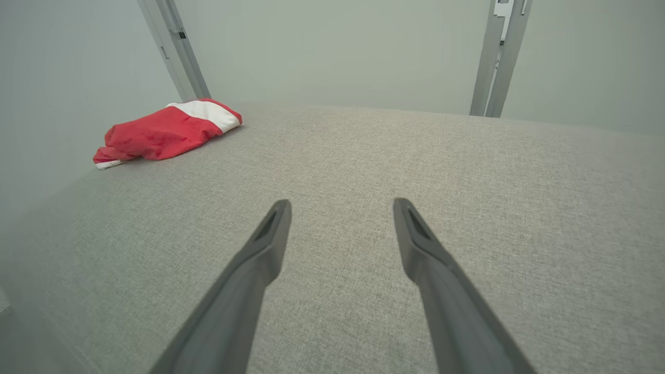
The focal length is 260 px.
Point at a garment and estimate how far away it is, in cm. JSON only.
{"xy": [163, 134], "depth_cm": 38.2}
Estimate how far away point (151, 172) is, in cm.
36.3
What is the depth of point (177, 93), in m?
0.91
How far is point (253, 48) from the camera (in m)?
0.83
